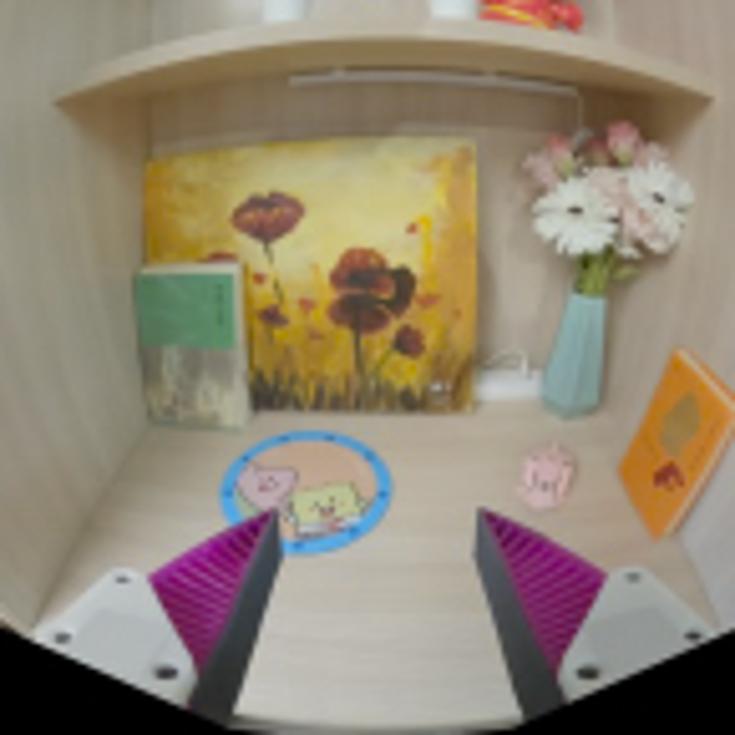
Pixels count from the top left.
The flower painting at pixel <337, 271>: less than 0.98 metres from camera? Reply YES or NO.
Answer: YES
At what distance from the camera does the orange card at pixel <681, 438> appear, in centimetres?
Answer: 39.5 centimetres
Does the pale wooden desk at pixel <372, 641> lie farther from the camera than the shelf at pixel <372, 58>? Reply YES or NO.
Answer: NO
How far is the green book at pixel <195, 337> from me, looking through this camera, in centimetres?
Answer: 60.6 centimetres
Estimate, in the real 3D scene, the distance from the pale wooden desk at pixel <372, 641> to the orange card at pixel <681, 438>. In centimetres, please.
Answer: 38.6 centimetres
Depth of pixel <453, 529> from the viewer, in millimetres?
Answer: 480 millimetres
